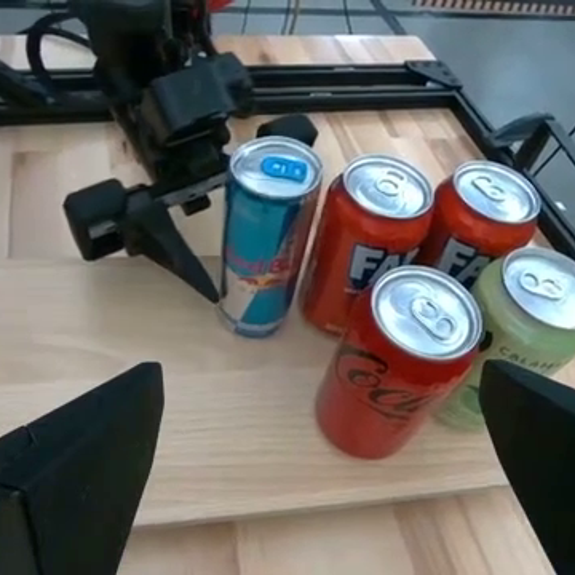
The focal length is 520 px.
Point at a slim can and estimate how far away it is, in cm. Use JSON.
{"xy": [273, 182], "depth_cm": 27.2}
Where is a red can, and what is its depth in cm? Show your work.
Location: (408, 344)
Edge pixels: (342, 337), (451, 391)
Size in the image = sqrt((451 - 342)^2 + (391 - 337)^2) = 122 px
Actual size: about 5.9 cm
Depth = focal length * actual size / size in the image = 520 * 5.9 / 122 = 25.1 cm
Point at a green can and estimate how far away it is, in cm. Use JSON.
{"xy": [535, 293], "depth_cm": 26.6}
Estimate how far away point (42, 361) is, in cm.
33.7
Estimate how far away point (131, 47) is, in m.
0.33
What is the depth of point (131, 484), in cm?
9.0
